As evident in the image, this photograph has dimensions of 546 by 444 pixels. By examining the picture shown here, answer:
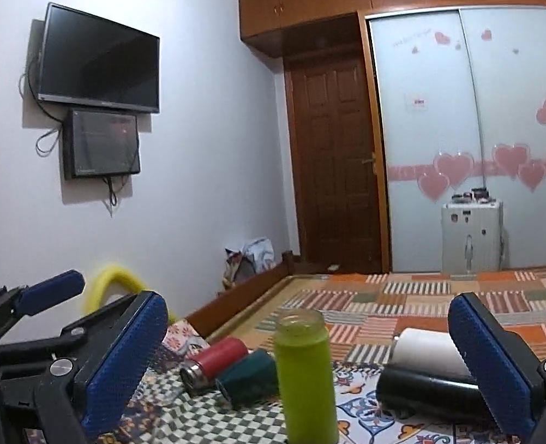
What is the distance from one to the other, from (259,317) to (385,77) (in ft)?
6.10

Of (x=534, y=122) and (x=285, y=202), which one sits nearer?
(x=534, y=122)

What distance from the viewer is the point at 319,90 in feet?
9.82

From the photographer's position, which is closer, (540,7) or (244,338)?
(244,338)

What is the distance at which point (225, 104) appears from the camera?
7.770ft

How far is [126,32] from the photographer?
1374 mm

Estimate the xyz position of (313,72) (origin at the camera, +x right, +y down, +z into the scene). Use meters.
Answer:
(0.372, -1.428, 2.988)

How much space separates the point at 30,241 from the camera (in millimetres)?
1080

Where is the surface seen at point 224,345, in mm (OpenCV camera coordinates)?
(-88, 218, 565)

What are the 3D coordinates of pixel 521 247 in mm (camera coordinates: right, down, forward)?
(1713, 208, 1877)

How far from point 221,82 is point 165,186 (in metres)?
0.98

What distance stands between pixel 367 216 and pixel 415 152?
36.34 inches

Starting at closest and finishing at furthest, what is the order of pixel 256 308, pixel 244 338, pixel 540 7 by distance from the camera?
1. pixel 244 338
2. pixel 256 308
3. pixel 540 7

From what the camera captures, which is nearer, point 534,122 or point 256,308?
point 256,308

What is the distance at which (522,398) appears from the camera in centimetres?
5.8

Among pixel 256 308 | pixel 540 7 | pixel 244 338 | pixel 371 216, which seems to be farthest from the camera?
pixel 371 216

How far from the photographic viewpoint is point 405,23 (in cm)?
200.1

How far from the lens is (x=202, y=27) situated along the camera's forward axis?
2.06 metres

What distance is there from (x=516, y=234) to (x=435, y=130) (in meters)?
0.94

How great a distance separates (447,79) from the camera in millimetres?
1954

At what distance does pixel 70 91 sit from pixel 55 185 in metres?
0.39

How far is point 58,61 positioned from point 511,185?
8.742ft

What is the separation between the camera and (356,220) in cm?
302.4
